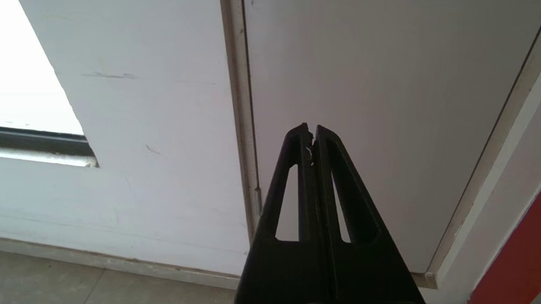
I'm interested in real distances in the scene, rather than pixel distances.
distance from the spot at pixel (x=48, y=77) to the spot at pixel (x=498, y=200)? A rough figure will do.
Answer:
109 cm
Which is at a greater distance from the camera, the spot at pixel (x=449, y=204) or the spot at pixel (x=465, y=44)?
Answer:
the spot at pixel (x=449, y=204)
the depth at the spot at pixel (x=303, y=58)? A rough figure will do.
Answer:
68 cm
Which one is more distant from the lens: the spot at pixel (x=48, y=77) or the spot at pixel (x=535, y=145)?
Answer:
the spot at pixel (x=48, y=77)
Less than 160 cm between the lens and the spot at pixel (x=269, y=129)? (yes/no)
Answer:
yes
camera to the spot at pixel (x=498, y=200) distance pls
A rough figure will do.
Answer:
76 cm
